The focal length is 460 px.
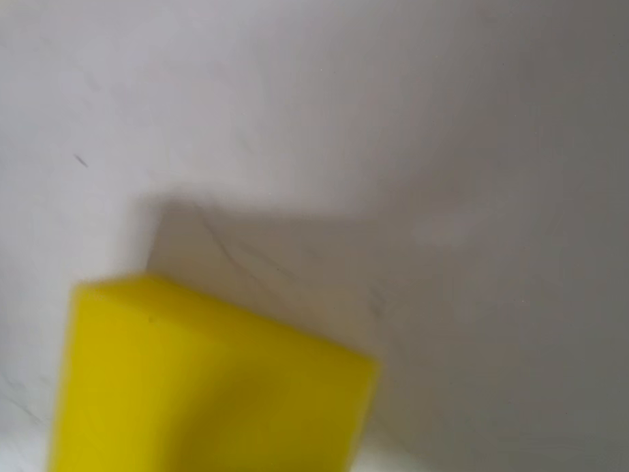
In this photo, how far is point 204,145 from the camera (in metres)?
0.12

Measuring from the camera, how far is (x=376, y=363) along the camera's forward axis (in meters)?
0.11

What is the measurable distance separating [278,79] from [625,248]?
0.263ft

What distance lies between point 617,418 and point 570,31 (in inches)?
2.85

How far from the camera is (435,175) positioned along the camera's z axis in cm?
10.9

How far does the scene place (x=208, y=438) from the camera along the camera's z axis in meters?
0.09

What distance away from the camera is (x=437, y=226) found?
109 millimetres

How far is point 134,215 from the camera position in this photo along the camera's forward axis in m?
0.13

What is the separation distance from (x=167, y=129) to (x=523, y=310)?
0.10m

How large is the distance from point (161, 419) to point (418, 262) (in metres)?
0.07

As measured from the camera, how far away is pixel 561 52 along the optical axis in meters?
0.10

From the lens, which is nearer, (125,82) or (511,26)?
(511,26)

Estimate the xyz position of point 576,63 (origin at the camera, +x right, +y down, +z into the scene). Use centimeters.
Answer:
(4.9, -3.1, 10.2)

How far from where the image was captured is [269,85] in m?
0.12

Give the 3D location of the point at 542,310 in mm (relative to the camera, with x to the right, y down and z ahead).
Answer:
(46, 15, 105)

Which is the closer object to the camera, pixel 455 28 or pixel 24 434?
pixel 455 28
